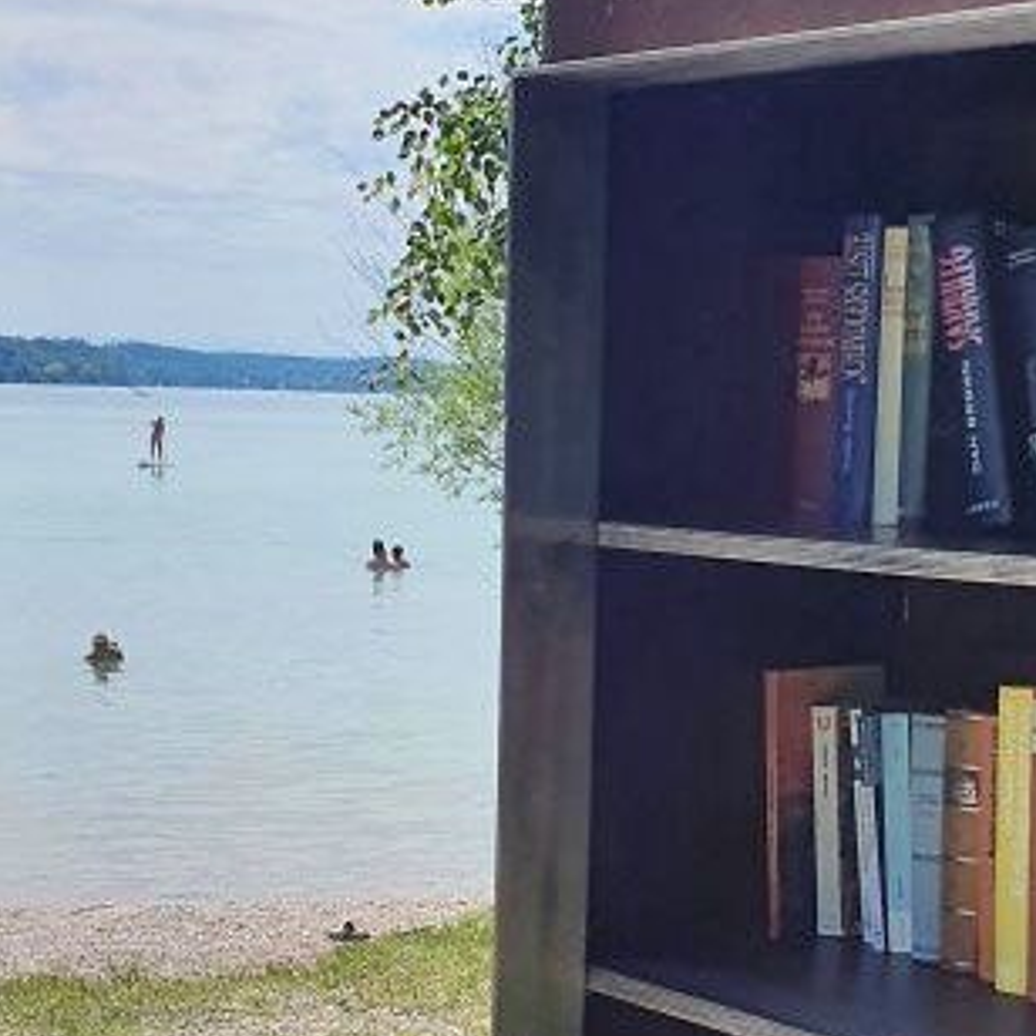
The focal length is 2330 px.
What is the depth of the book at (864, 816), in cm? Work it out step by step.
Endpoints: (864, 708), (870, 951)
Real size ≈ 22.0 cm
Size in the image = √((870 - 864)² + (951 - 708)²) = 243 px
Distance from the camera = focal length · real size / size in the image = 2330 · 22.0 / 243 = 210.9 cm
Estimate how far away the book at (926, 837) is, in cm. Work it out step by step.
Endpoints: (927, 714), (927, 963)
Real size ≈ 22.0 cm
Size in the image = 963 - 714 = 249 px
Distance from the camera = focal length · real size / size in the image = 2330 · 22.0 / 249 = 205.9 cm
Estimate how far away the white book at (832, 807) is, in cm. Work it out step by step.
Endpoints: (827, 703), (830, 939)
Real size ≈ 21.7 cm
Size in the image = √((830 - 827)² + (939 - 703)²) = 236 px
Distance from the camera = focal length · real size / size in the image = 2330 · 21.7 / 236 = 214.2 cm
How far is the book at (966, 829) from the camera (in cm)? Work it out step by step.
Endpoints: (971, 711), (965, 975)
Real size ≈ 22.8 cm
Size in the image = √((971 - 965)² + (975 - 711)²) = 264 px
Distance from the camera = focal length · real size / size in the image = 2330 · 22.8 / 264 = 201.2 cm
